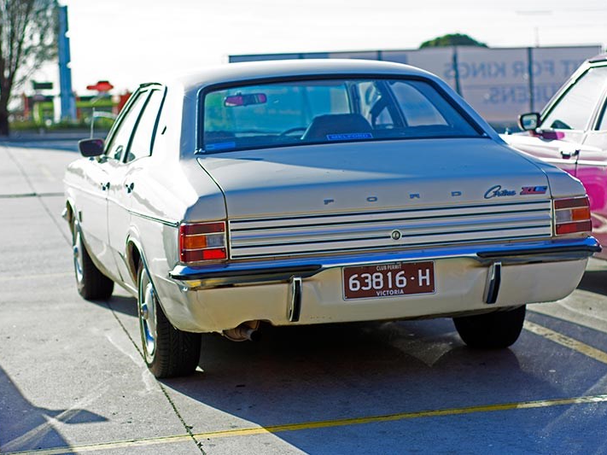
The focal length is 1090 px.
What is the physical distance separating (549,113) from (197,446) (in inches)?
190

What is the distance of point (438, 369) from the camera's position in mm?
5618

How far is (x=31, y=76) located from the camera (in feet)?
174

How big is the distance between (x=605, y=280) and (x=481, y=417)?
150 inches

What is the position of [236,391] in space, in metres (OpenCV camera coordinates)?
(-0.33, 0.80, 5.31)

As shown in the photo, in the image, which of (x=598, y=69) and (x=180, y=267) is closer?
(x=180, y=267)

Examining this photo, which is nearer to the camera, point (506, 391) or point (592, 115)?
point (506, 391)

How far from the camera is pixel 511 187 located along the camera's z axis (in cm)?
495

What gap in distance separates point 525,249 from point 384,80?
1.54m

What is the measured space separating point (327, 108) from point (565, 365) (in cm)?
204

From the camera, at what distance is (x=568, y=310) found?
23.4ft

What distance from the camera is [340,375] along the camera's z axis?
5552mm

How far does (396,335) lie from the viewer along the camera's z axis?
256 inches

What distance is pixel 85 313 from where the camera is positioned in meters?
7.48

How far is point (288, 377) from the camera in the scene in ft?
18.2

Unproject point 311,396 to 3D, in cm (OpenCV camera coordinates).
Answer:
(4, 80, 516)

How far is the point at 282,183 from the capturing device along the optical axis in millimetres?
4816

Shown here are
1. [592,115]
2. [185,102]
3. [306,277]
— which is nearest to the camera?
[306,277]

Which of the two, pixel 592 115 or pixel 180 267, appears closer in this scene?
pixel 180 267

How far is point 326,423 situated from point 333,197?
3.21 ft

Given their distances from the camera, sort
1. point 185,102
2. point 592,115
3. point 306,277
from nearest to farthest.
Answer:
point 306,277 < point 185,102 < point 592,115

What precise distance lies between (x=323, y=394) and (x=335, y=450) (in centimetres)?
85

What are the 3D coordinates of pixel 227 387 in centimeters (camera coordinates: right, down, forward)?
(-37, 79, 539)
